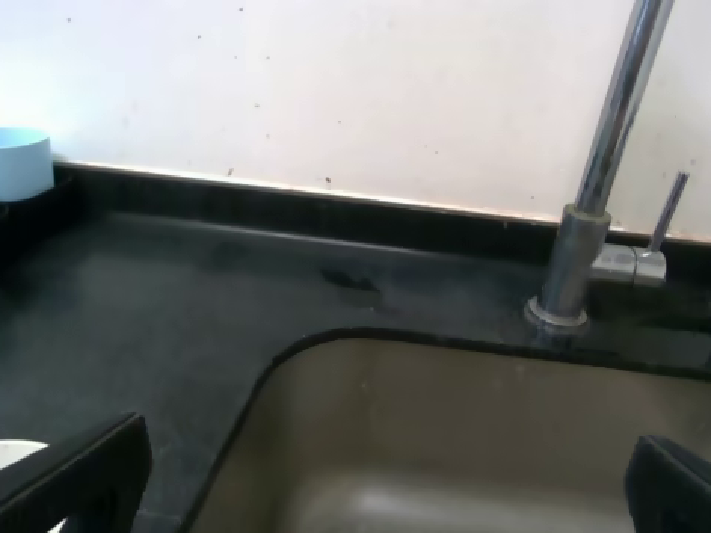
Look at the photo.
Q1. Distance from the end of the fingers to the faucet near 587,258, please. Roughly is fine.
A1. 13 inches

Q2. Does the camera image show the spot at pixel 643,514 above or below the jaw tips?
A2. below

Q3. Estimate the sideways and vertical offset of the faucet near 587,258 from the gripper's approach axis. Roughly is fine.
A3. right: 6 inches and down: 4 inches

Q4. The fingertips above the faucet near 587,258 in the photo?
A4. no

